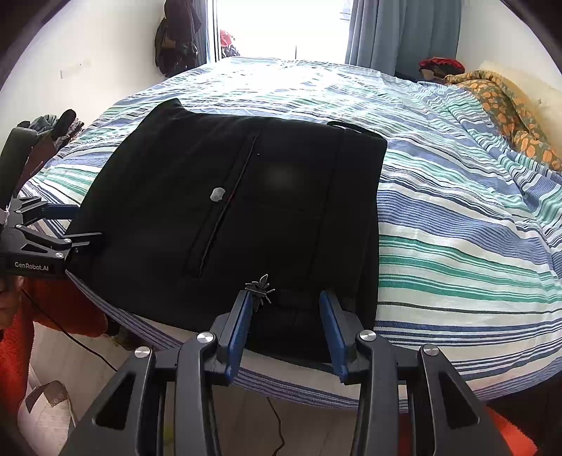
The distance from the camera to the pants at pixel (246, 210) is 141 mm.
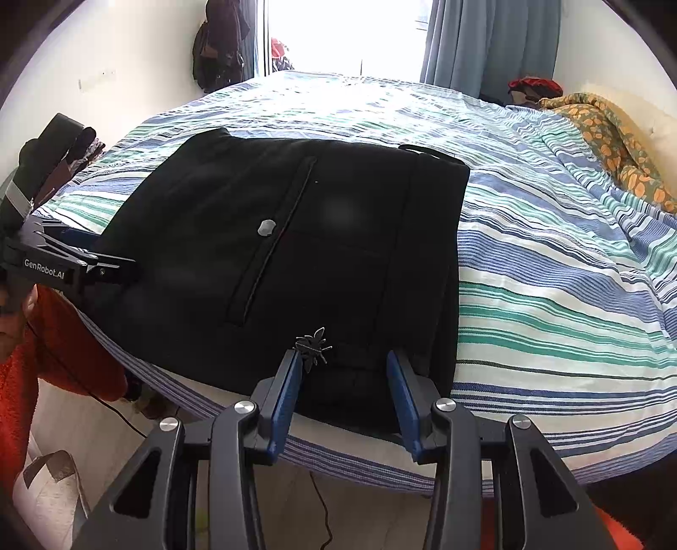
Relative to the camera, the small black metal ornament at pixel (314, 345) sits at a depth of 125 mm.
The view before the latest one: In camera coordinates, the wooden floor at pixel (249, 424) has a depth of 383 mm.
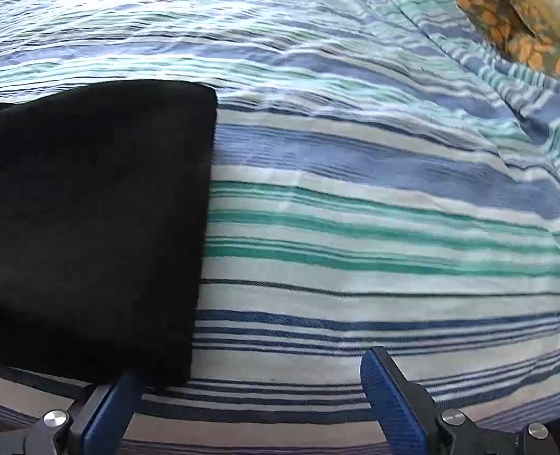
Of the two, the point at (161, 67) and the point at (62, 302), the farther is the point at (161, 67).
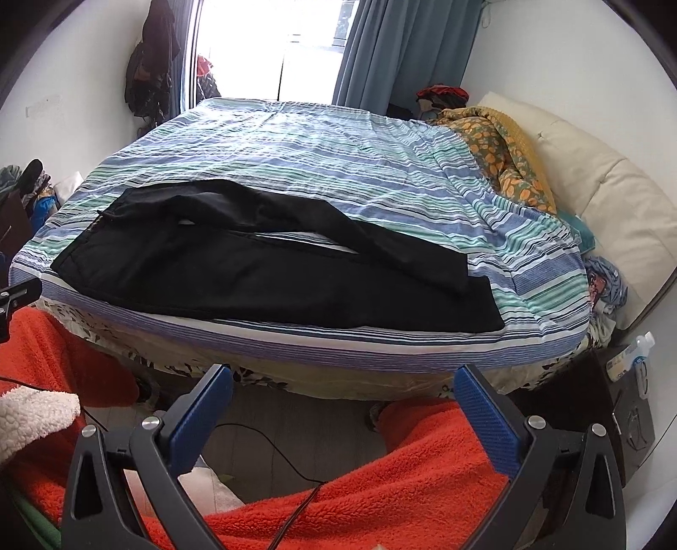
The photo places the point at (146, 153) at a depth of 671 mm.
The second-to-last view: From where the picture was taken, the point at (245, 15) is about 469 mm away.
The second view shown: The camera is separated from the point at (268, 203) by 168 mm.
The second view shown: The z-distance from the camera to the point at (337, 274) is 141 mm.
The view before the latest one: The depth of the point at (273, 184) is 179 mm.
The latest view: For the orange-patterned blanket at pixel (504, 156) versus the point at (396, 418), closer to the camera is the point at (396, 418).
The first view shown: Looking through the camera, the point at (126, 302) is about 129 mm away.
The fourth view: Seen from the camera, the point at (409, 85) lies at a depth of 1889 mm.
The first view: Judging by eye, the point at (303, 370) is 112 mm from the camera.
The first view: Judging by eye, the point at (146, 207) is 157 mm from the camera.
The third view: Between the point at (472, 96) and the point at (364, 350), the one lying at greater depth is the point at (472, 96).
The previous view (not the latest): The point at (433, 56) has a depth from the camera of 486 mm.
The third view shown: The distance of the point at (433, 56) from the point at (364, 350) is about 568 mm.
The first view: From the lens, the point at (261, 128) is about 168 mm away.
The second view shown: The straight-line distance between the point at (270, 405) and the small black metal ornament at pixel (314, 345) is 51 mm.
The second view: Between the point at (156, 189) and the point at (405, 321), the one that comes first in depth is the point at (405, 321).
